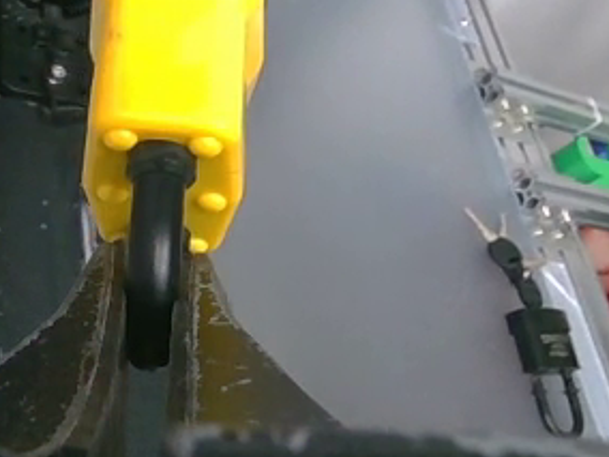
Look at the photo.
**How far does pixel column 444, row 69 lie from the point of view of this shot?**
I'd say 82.8 cm.

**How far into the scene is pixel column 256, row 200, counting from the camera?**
That's 58.8 cm.

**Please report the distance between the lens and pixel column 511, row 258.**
It's roughly 72.3 cm from the lens.

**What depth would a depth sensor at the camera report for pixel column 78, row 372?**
Estimated at 9.0 cm.

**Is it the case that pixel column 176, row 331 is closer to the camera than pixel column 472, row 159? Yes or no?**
yes

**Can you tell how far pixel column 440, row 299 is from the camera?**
Estimated at 66.5 cm.

